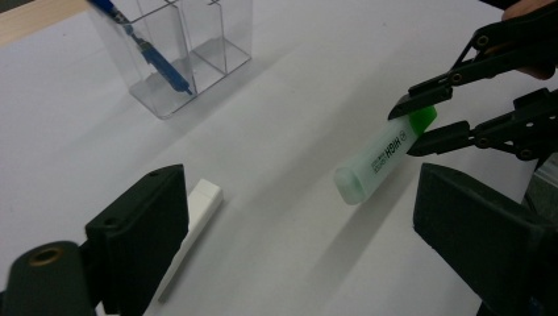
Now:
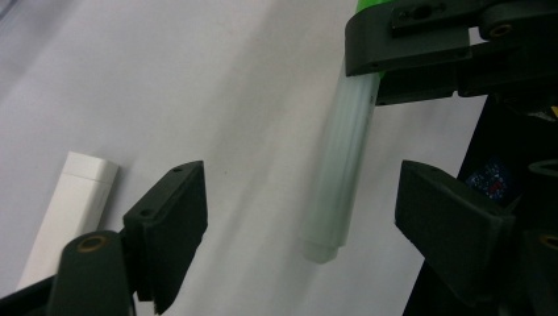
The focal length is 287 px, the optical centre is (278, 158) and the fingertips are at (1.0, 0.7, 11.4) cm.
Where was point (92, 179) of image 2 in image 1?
[210, 198]
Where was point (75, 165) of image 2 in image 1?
[202, 186]
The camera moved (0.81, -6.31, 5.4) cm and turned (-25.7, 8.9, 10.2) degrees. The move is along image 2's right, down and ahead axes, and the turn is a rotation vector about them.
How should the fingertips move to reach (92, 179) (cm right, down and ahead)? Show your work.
In image 1: (210, 198)
Lens distortion: small
With the camera's turn undone = (210, 198) rotated by (25.7, -8.9, -10.2) degrees = (154, 82)
Parallax in y = 82 - 179 = -97 px
Pixels from centre = 82 - 158 = -76 px
Depth = (focal length * move down - pixels from centre * move ahead) / parallax = (287 * (-6.31) - (-76) * 5.4) / (-97) = (-1810.97 - (-410.4)) / (-97) = -1400.57 / (-97) = 14.4 cm
Right of the camera = (x - centre x) * depth / focal length = (92 - 278) * 14.4 / 287 = -9.3 cm
Down from the camera = (y - centre y) * depth / focal length = (179 - 158) * 14.4 / 287 = 1.1 cm
From the fingertips = (right, down, depth) - fingertips = (-9.3, 1.1, 14.4) - (1.0, 0.7, 11.4) = (-10.3, 0.4, 3.0) cm
Is that point where the fingertips would close? no
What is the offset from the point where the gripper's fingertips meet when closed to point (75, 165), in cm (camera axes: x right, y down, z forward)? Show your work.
In image 1: (202, 186)
Lens distortion: small
With the camera's turn undone = (202, 186) rotated by (25.7, -8.9, -10.2) degrees = (141, 71)
Parallax in y = 71 - 165 = -94 px
Pixels from centre = 71 - 158 = -87 px
Depth = (focal length * move down - pixels from centre * move ahead) / parallax = (287 * (-6.31) - (-87) * 5.4) / (-94) = (-1810.97 - (-469.8)) / (-94) = -1341.17 / (-94) = 14.3 cm
Right of the camera ≈ -10.3 cm
Down from the camera ≈ 0.3 cm
From the fingertips = (right, down, depth) - fingertips = (-10.3, 0.3, 14.3) - (1.0, 0.7, 11.4) = (-11.3, -0.4, 2.9) cm
Is that point where the fingertips would close? no
